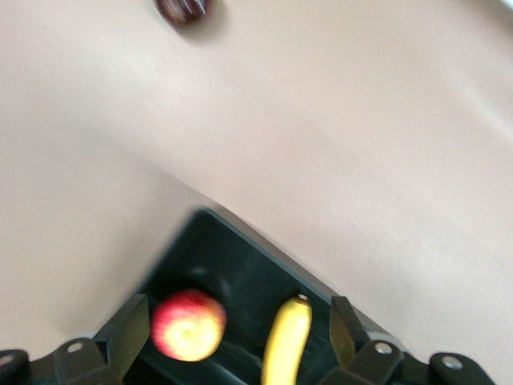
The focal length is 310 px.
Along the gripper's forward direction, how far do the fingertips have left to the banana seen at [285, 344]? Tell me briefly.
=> 17.1 centimeters in the pointing direction.
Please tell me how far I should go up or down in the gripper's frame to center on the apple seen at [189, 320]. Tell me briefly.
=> It's 8.2 centimeters down in the gripper's frame.
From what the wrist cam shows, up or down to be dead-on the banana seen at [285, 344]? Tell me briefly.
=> I'd say down.
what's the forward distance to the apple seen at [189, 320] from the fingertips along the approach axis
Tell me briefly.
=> About 15.3 centimeters along the axis.
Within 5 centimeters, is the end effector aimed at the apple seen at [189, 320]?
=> nope
